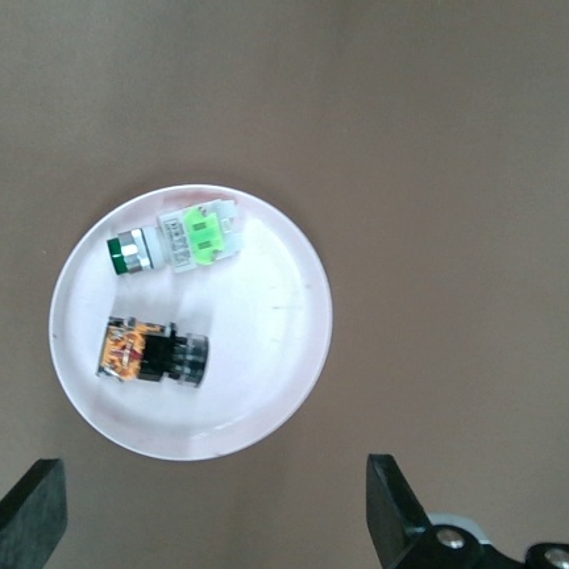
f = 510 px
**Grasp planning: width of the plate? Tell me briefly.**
About 0.186m, judging by the image.

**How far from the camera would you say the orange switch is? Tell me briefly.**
0.316m from the camera.

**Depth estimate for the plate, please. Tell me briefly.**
Around 0.360m.

